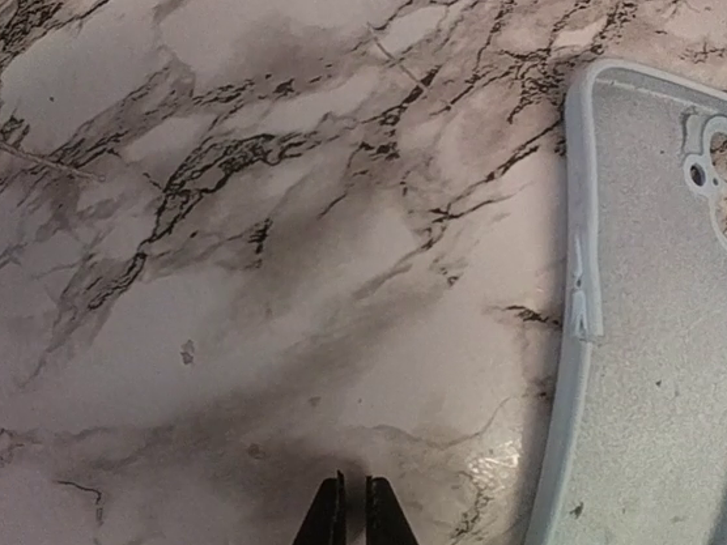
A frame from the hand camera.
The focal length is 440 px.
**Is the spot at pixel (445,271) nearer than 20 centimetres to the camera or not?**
Yes.

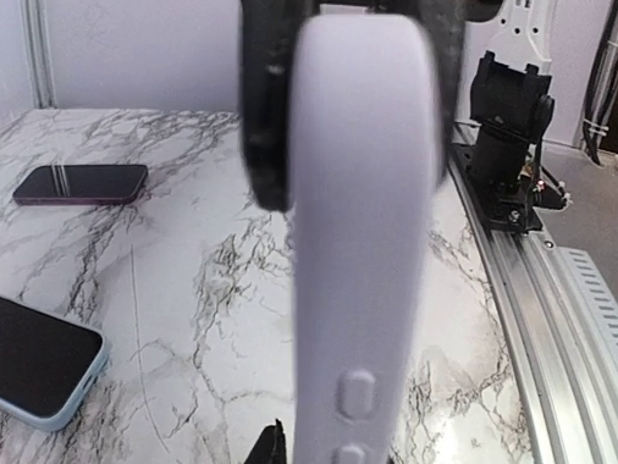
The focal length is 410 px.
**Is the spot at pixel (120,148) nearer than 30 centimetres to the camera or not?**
No.

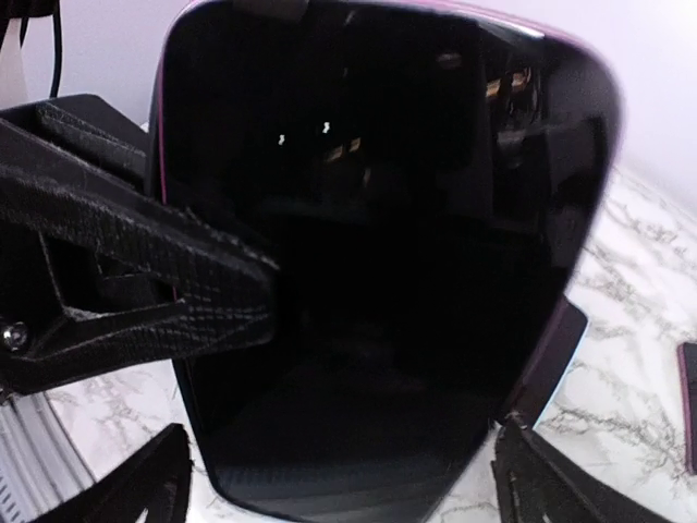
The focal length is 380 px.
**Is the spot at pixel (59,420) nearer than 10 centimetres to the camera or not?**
No.

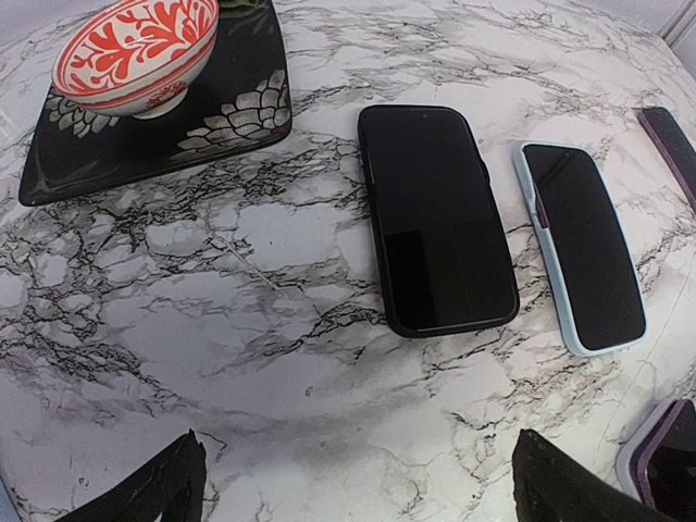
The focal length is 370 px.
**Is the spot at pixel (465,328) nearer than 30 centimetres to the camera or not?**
Yes.

